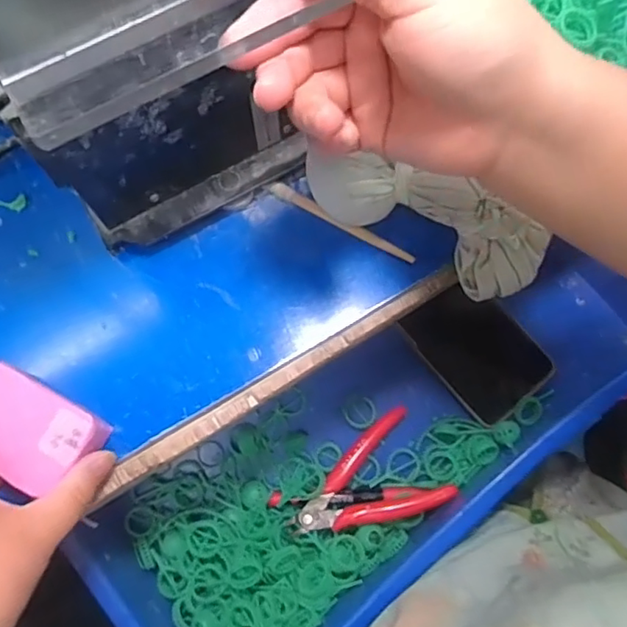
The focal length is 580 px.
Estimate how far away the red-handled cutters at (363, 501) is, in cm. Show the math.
Endpoints: (290, 524), (457, 489)
Physical size ≈ 12.7 cm
Size in pixels = √((457 − 290)² + (524 − 489)²) = 171 px
Distance from the camera = focal length × physical size ÷ size in pixels = 580 × 12.7 ÷ 171 = 43.1 cm
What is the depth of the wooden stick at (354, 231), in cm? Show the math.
Endpoints: (269, 185), (415, 259)
Physical size ≈ 9.5 cm
Size in pixels = √((415 − 269)² + (259 − 185)²) = 164 px
Distance from the camera = focal length × physical size ÷ size in pixels = 580 × 9.5 ÷ 164 = 33.6 cm
